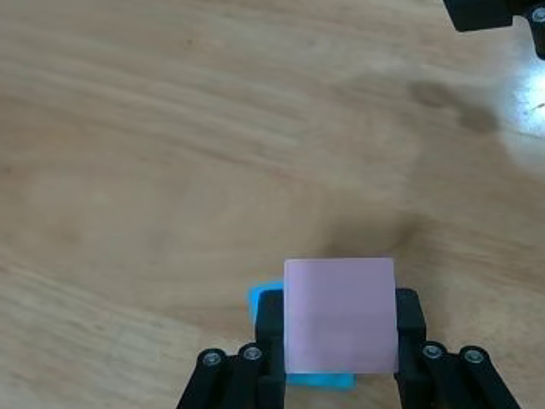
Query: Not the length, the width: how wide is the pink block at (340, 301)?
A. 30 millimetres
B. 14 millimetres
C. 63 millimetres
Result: A
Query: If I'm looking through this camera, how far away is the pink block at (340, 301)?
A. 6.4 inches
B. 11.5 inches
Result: A
